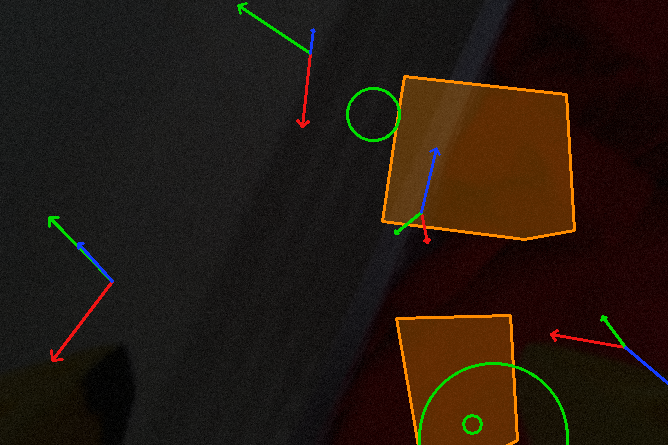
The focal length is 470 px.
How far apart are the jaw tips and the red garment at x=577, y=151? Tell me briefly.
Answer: Close to 9.2 cm.
